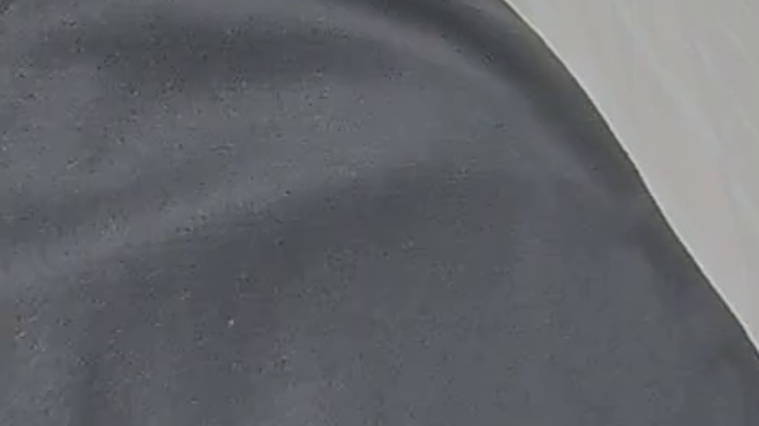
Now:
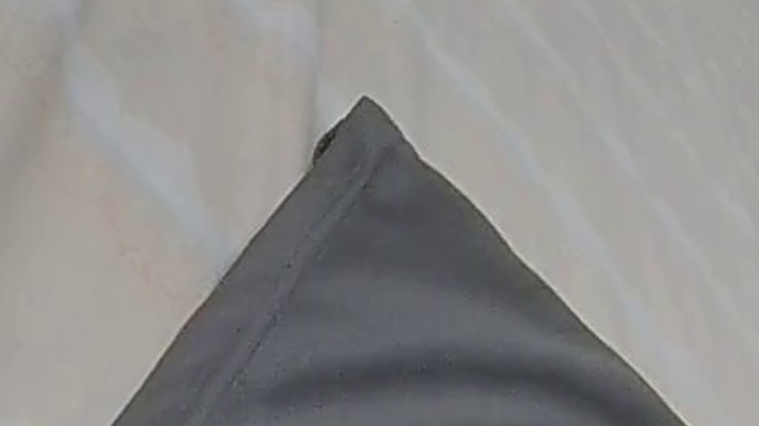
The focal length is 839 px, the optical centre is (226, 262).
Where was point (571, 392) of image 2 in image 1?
[470, 39]
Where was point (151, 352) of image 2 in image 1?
out of view
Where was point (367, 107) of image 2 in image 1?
out of view
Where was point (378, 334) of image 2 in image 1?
out of view
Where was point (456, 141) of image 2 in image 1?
out of view
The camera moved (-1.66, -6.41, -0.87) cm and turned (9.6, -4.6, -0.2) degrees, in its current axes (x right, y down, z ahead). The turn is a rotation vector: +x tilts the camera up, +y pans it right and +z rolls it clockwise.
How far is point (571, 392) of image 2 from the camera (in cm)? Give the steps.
Match in image 1: (470, 39)
Lens distortion: too large to triangulate
Depth ≈ 24.1 cm
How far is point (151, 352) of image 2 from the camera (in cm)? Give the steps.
Match in image 1: out of view, so can't triangulate
Depth ≈ 18.2 cm
